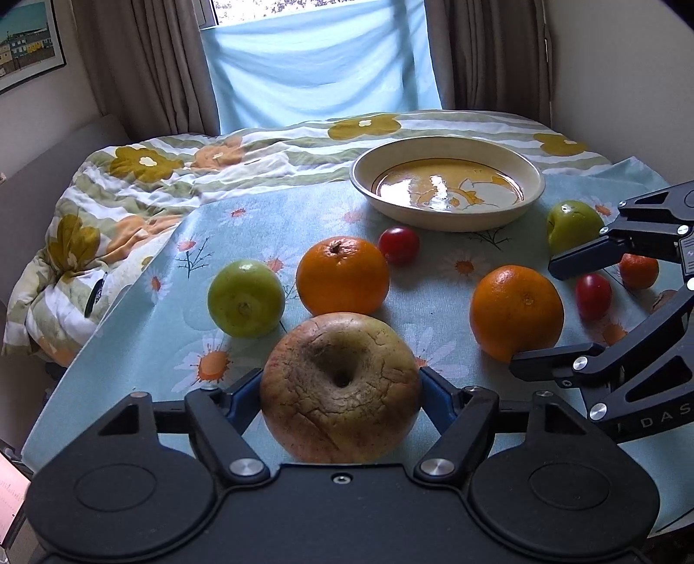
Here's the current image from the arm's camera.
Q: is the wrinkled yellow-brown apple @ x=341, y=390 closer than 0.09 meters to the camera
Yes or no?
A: No
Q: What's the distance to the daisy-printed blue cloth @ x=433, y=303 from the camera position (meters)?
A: 0.218 meters
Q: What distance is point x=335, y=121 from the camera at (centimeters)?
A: 113.4 centimeters
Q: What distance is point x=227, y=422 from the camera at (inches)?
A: 3.1 inches
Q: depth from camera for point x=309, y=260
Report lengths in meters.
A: 0.201 meters
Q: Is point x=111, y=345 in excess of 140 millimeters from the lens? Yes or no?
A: Yes
